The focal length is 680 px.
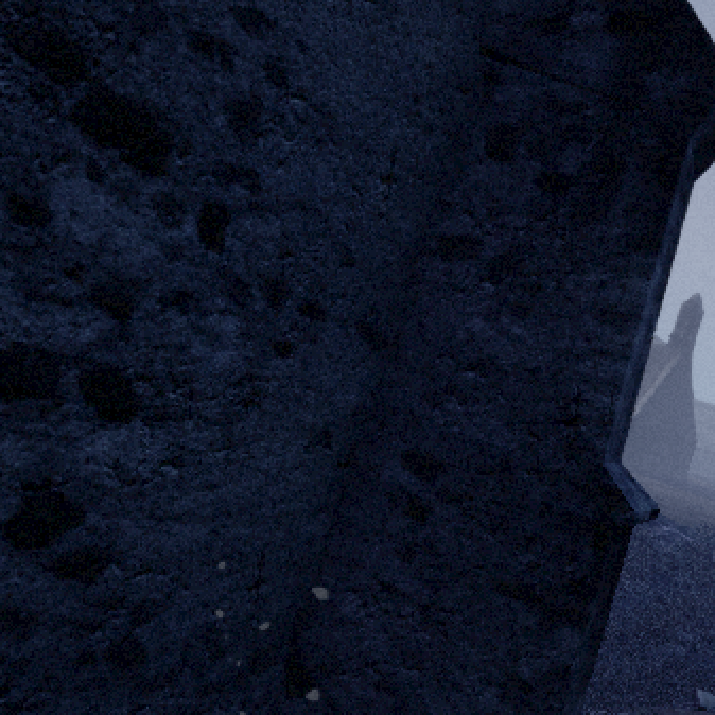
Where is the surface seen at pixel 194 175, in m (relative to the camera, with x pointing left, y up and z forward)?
(0.51, 0.59, 2.37)

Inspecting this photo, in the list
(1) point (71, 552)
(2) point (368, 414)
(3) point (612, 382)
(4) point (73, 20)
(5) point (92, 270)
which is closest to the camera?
(4) point (73, 20)

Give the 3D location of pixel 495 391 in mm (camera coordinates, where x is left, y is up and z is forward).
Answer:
(-611, -149, 2898)

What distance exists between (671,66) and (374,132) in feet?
4.20

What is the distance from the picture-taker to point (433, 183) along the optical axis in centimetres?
309

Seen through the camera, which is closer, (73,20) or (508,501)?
(73,20)

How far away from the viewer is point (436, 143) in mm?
3045

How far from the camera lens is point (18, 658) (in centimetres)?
238

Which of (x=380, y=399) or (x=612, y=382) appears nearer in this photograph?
(x=612, y=382)

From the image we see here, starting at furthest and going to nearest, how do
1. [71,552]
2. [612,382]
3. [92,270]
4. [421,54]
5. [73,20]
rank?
[421,54] → [612,382] → [71,552] → [92,270] → [73,20]

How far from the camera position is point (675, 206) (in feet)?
9.19

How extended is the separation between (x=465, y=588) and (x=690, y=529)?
68.4 ft

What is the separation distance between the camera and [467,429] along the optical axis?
2.94 m

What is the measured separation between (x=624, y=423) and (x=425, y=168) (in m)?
1.47

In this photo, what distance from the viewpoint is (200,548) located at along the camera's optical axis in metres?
2.73

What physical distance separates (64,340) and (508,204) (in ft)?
5.90

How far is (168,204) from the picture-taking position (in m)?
2.34

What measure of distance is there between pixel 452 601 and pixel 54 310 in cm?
187

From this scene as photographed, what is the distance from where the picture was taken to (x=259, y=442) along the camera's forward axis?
9.17 ft

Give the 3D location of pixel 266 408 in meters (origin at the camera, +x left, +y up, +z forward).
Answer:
(0.33, -0.20, 2.78)

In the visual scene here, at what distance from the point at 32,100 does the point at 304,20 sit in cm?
96

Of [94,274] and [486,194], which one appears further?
[486,194]

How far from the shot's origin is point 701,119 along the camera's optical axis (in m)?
2.66
